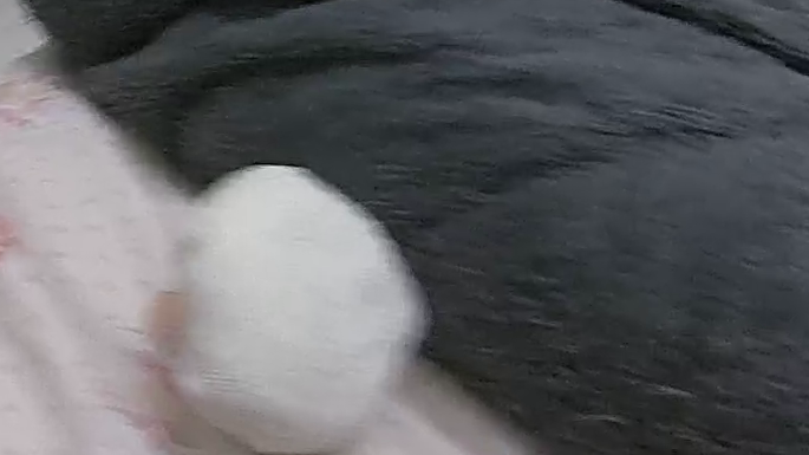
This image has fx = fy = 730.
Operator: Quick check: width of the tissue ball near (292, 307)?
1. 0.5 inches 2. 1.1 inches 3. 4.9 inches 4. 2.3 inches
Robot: 4
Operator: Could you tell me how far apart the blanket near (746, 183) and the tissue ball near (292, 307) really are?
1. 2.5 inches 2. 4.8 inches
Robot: 2
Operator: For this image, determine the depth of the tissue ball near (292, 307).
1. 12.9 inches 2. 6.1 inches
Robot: 2
